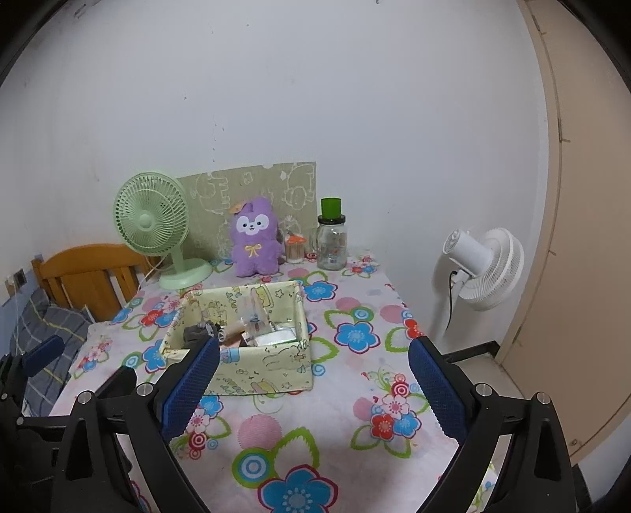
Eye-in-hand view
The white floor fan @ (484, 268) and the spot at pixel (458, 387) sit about 28.7 in from each other.
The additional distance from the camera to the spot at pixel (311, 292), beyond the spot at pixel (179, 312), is 8.8 in.
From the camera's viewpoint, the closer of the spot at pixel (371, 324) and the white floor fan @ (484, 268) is the spot at pixel (371, 324).
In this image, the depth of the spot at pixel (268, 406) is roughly 11.4 in.
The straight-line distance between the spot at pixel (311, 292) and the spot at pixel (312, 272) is 4.0 in.
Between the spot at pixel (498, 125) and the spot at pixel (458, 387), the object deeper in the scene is the spot at pixel (498, 125).
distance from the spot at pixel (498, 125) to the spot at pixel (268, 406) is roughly 43.5 in
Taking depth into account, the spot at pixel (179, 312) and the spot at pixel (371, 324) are 13.2 in apart.
